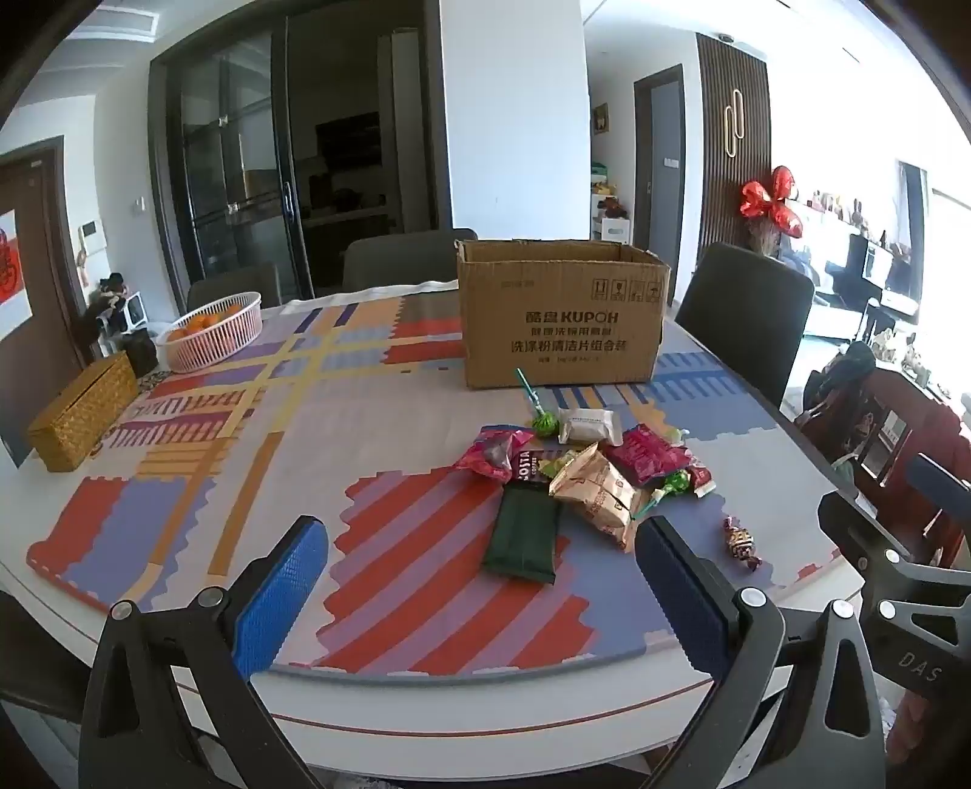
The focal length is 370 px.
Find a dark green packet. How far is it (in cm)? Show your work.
Pixel: (522, 535)
Endpoints: (494, 526), (557, 536)
Span in pixels = √((557 - 494)² + (536 - 526)²) = 64 px
Actual span ≈ 4.8 cm
Depth = focal length × actual span / span in pixels = 370 × 4.8 / 64 = 27.8 cm
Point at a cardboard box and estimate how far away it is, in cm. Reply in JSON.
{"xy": [562, 313], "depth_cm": 38.3}
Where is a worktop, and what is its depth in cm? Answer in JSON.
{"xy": [425, 717], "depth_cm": 16.3}
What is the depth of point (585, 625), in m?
0.21
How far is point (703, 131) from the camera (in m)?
1.68
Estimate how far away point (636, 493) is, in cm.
28.3
